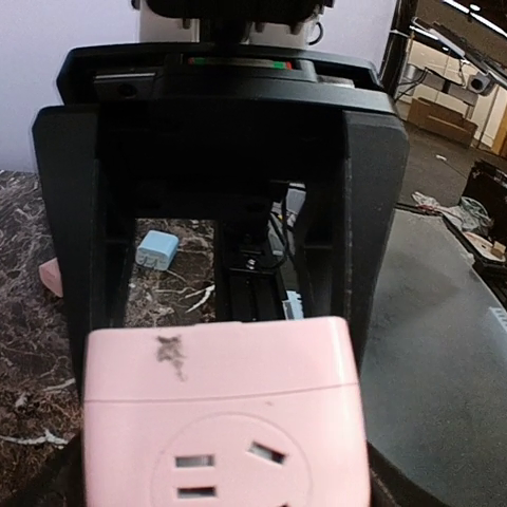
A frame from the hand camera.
- end effector tip to the pink adapter at pixel column 230, row 414 distance: 3.5 cm
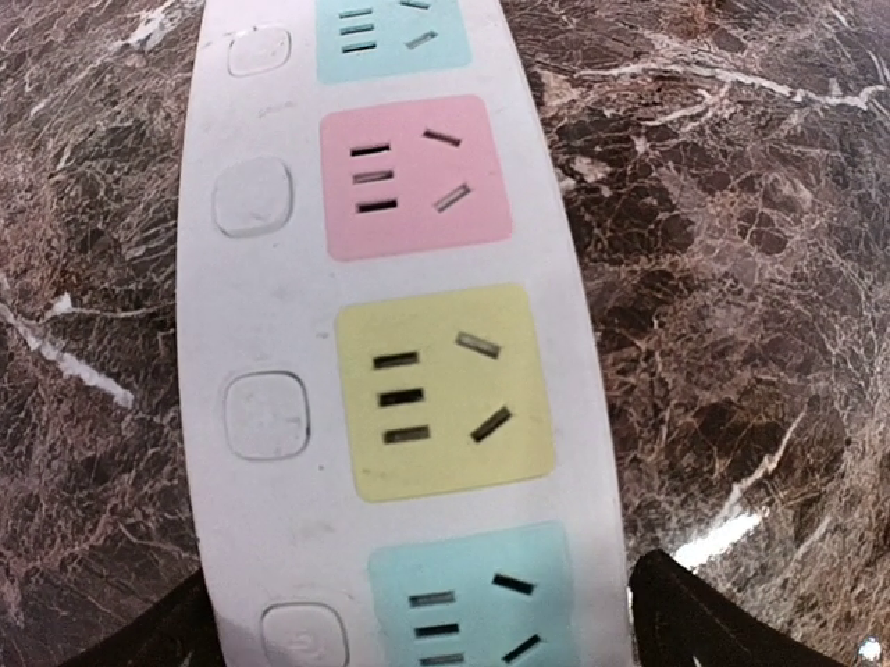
- end effector tip to the white power strip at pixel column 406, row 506 distance: 3.2 cm
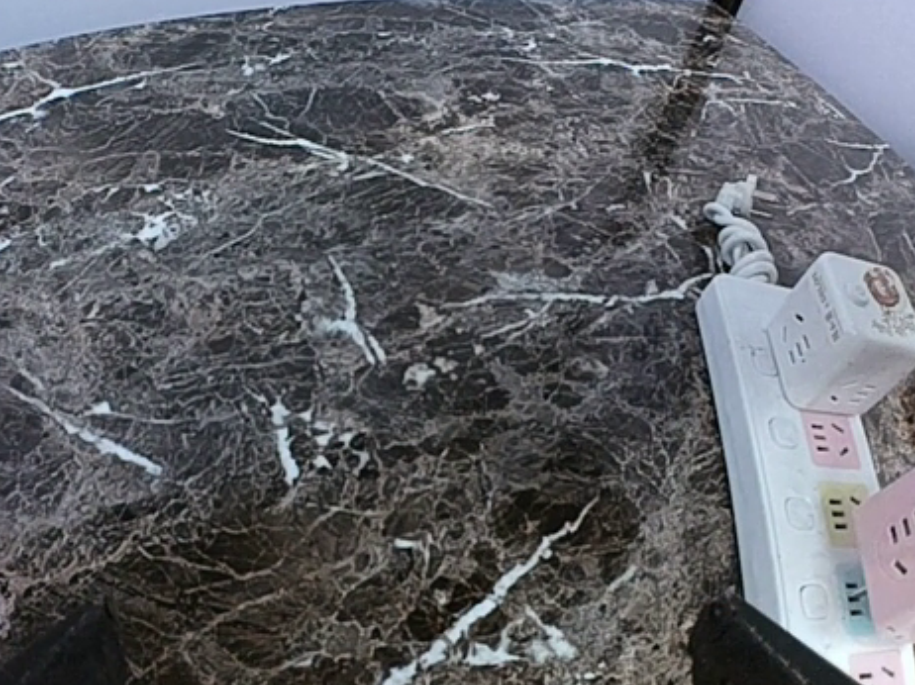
- end effector tip to the power strip at pixel column 799, row 466 distance: 25.6 cm
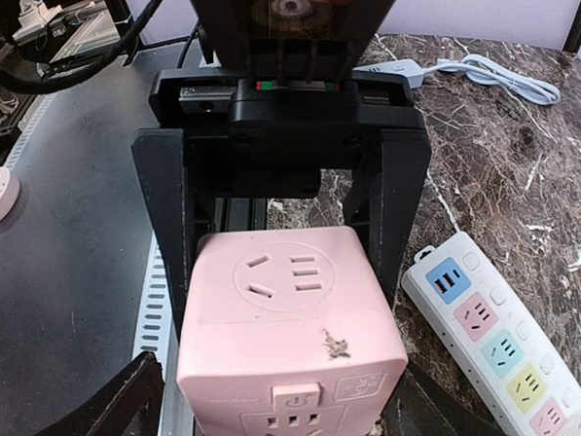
- end effector tip to the power strip at pixel column 499, row 345 distance: 23.9 cm
